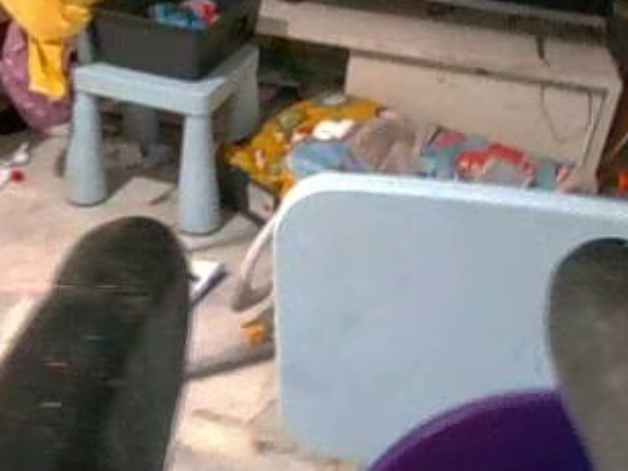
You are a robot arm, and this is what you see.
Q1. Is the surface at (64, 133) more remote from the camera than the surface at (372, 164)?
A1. yes

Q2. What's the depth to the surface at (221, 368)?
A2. From where the picture was taken, the surface at (221, 368) is about 127.6 cm away.

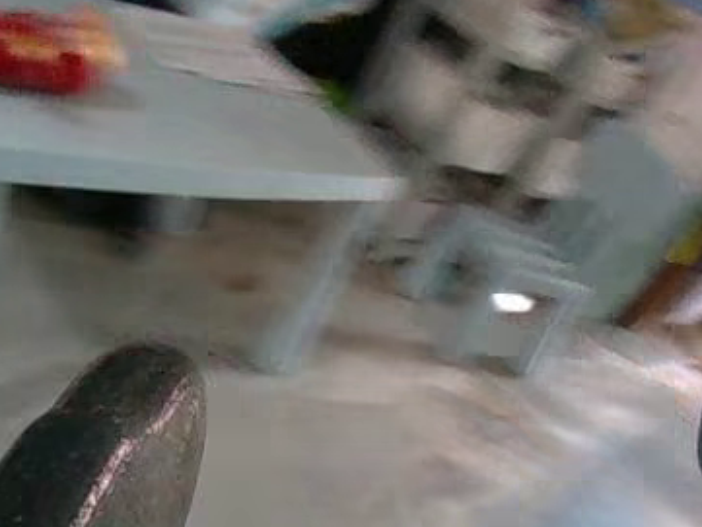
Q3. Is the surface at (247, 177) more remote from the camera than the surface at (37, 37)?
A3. yes

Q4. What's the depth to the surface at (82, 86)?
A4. From where the picture was taken, the surface at (82, 86) is about 97.1 cm away.

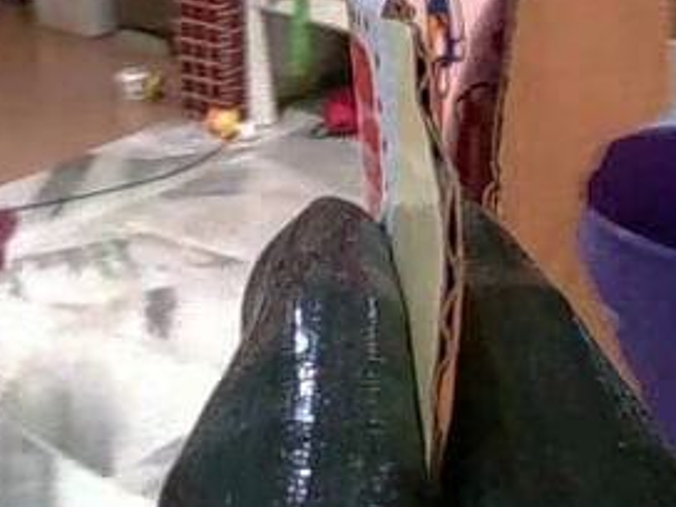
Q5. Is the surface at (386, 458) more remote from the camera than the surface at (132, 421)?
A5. no

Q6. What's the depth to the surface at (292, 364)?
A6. From where the picture was taken, the surface at (292, 364) is about 6.7 cm away.

